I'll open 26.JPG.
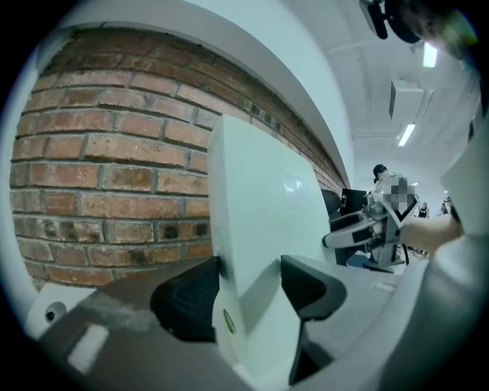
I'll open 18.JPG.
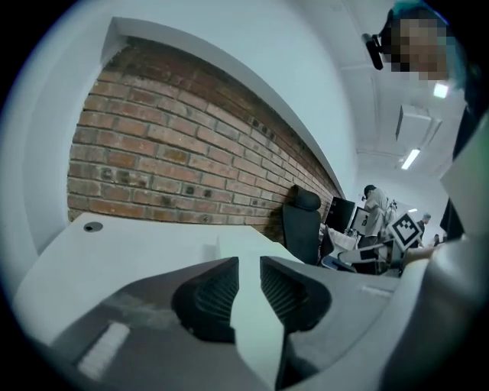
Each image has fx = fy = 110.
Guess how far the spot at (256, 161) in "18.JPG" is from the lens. Roughly 59.9 centimeters.
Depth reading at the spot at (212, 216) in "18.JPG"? The depth is 52.6 centimeters.
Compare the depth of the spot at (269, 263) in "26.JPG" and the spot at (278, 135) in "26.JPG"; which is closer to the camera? The nearer one is the spot at (269, 263) in "26.JPG".
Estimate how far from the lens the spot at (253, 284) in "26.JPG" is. Somewhere near 7.9 centimeters.
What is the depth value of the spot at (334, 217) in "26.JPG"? I'd say 68.0 centimeters.
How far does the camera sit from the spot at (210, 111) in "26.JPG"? The spot at (210, 111) in "26.JPG" sits about 25.7 centimeters away.
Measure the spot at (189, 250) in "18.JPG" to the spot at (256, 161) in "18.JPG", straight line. It comes to 50.9 centimeters.
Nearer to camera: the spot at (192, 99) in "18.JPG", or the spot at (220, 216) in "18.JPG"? Should be the spot at (192, 99) in "18.JPG".
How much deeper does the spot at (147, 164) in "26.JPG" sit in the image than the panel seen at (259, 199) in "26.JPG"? The spot at (147, 164) in "26.JPG" is 9.0 centimeters farther back.
